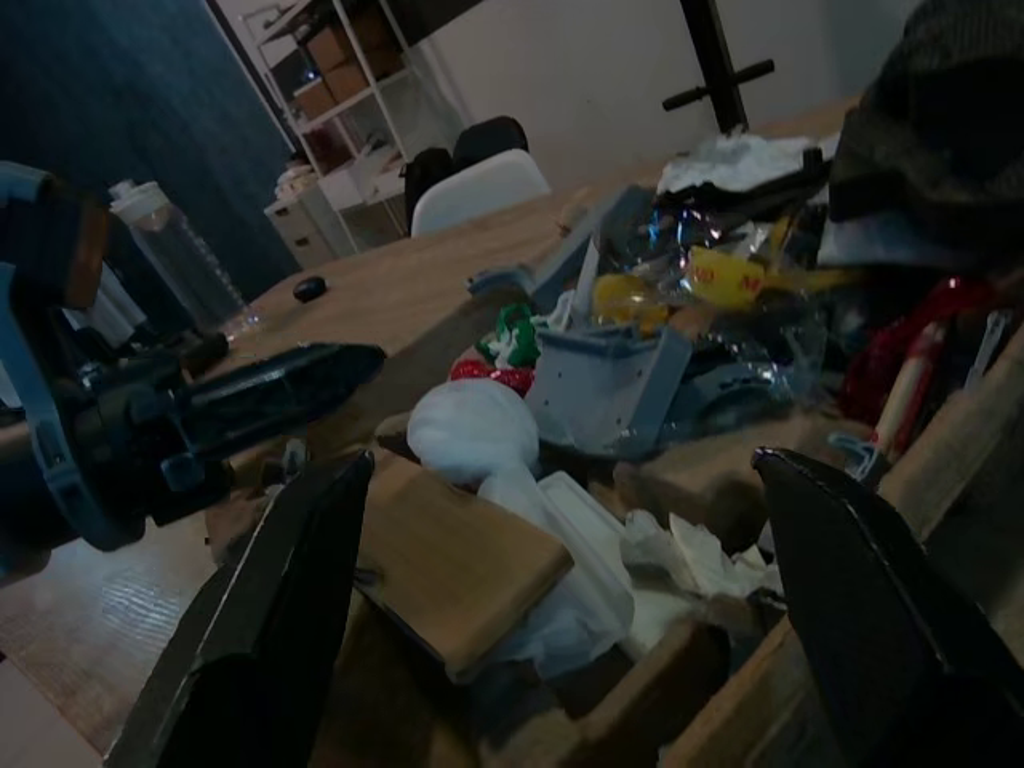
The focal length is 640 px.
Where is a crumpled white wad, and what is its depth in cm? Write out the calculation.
Position in the image: (474, 432)
Endpoints: (406, 439), (535, 423)
Span in the image = √((535 - 406)² + (439 - 423)²) = 130 px
Real span ≈ 4.4 cm
Depth = focal length × real span / span in the image = 640 × 4.4 / 130 = 21.7 cm
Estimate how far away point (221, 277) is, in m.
0.866
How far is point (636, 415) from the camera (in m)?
0.197
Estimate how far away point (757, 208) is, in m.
0.252
